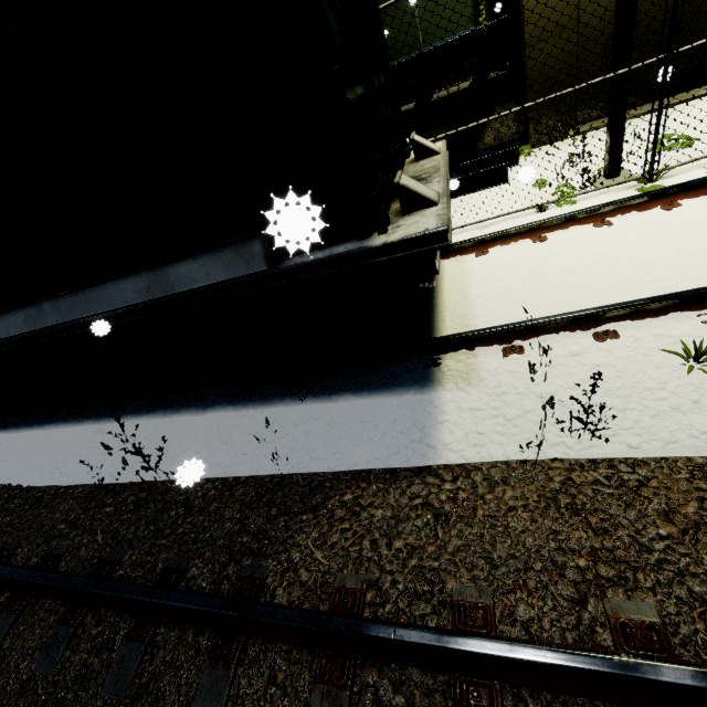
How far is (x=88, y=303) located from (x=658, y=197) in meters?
6.43

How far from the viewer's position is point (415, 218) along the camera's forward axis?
8.45ft

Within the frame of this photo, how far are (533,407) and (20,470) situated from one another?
6201 mm

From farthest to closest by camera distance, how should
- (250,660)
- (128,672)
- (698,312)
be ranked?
1. (698,312)
2. (128,672)
3. (250,660)

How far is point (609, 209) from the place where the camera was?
4.37m

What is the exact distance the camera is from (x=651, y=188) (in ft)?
14.2

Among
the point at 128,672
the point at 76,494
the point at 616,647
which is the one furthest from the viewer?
the point at 76,494

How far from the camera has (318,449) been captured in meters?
3.20

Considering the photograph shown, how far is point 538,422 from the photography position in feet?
8.68

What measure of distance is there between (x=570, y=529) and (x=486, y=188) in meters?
6.93

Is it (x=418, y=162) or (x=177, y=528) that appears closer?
(x=177, y=528)

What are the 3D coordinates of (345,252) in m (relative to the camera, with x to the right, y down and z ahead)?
(-0.06, -0.72, 2.52)

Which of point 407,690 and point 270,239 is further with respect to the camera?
point 270,239

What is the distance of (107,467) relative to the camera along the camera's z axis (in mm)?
4047

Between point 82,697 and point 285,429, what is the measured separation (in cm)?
217

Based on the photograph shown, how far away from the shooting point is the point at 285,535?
8.61 ft

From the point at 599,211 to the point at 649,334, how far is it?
7.73ft

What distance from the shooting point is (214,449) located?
363cm

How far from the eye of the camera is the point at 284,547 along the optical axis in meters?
2.54

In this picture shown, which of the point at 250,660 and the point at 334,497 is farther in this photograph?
the point at 334,497

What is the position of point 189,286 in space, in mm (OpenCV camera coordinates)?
(-1399, -570, 3016)

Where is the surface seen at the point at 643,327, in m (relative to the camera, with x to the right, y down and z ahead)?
(2.37, -0.21, 2.89)

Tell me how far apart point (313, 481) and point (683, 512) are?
243 centimetres
